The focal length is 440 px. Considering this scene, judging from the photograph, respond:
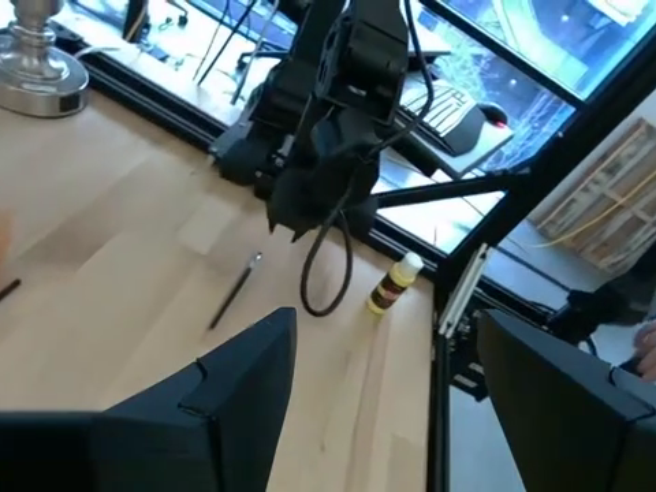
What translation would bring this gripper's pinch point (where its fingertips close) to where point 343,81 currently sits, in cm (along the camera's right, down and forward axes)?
(0.0, -17.2, 29.9)

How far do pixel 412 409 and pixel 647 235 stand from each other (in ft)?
12.32

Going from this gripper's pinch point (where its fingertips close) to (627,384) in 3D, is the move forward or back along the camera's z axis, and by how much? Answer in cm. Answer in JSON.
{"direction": "back", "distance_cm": 4.3}

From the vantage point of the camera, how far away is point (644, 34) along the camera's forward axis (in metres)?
0.48

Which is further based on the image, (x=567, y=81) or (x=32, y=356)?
(x=567, y=81)

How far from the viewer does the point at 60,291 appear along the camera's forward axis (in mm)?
428

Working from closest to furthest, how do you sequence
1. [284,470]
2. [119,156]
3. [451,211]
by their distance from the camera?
1. [284,470]
2. [119,156]
3. [451,211]

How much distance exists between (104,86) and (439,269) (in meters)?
0.58

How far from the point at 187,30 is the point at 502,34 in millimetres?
2223

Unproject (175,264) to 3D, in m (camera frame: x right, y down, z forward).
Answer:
(-0.174, 0.021, 0.513)

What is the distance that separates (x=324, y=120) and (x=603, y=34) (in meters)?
3.55

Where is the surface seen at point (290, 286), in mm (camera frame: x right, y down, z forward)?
(-48, 52, 575)

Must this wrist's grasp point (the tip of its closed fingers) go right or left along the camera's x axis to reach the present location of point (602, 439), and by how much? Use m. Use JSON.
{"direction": "right", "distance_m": 0.024}

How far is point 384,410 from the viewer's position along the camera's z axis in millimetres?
507

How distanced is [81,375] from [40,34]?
420mm

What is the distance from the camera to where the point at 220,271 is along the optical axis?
0.54 m

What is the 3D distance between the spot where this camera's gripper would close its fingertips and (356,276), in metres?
0.54

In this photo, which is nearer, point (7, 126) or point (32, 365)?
point (32, 365)

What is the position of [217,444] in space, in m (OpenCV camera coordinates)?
(-0.015, 0.027, 0.060)

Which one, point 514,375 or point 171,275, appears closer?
point 514,375

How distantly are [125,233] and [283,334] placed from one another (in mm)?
478

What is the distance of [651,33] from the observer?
47.8cm

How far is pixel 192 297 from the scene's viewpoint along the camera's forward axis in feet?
1.62

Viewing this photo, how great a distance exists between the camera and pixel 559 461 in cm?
7.1

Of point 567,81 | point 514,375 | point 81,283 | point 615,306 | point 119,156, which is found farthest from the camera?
point 567,81

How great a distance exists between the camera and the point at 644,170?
3.18 metres

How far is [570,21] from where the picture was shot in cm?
305.3
